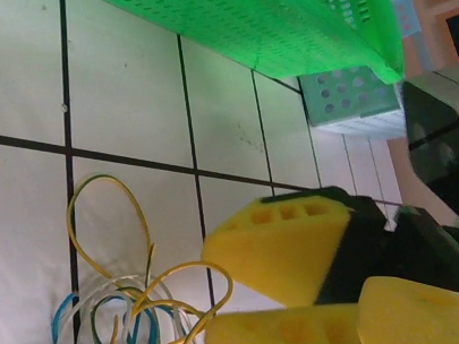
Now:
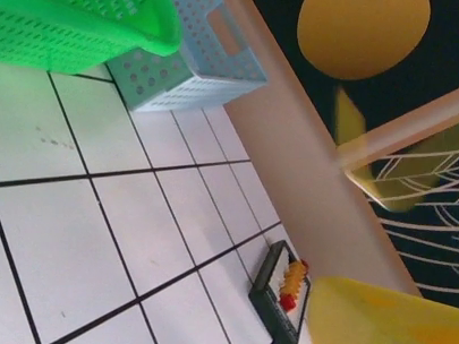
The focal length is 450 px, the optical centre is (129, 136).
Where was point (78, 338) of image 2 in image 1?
hidden
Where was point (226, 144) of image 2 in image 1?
[384, 180]
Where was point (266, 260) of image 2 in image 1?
hidden
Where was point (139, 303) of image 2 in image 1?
hidden
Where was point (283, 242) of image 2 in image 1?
hidden
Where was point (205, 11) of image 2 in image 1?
hidden
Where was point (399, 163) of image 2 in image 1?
out of view
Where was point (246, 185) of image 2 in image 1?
hidden
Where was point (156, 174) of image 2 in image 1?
hidden
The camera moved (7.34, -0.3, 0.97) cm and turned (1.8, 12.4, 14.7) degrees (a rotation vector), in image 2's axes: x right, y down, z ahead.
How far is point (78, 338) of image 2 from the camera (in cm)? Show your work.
Same point in image 1: hidden, so can't triangulate
Depth by eye: about 26.8 cm
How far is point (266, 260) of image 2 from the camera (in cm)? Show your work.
Same point in image 1: hidden, so can't triangulate
Depth by eye: about 53.0 cm
